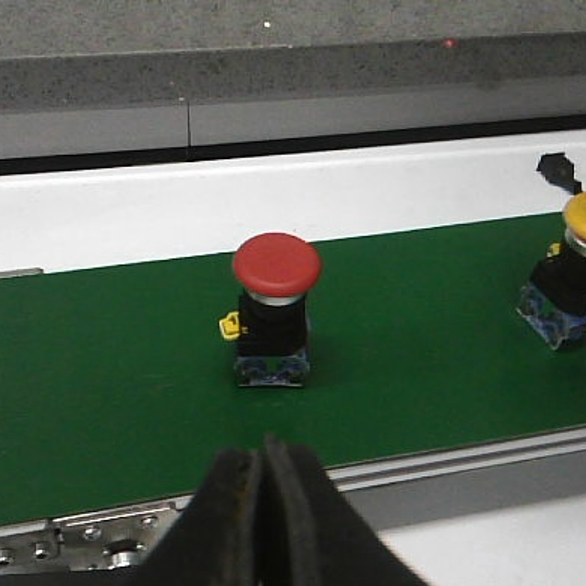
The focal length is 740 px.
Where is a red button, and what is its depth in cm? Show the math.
Pixel: (278, 266)
Edge pixels: (233, 265), (320, 265)
Size in the image = 320 - 233 = 87 px
Actual size ~ 3.7 cm
Distance from the camera = focal length * actual size / size in the image = 740 * 3.7 / 87 = 31.5 cm
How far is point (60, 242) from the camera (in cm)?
52.5
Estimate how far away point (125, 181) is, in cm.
57.3
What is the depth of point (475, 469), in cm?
36.1
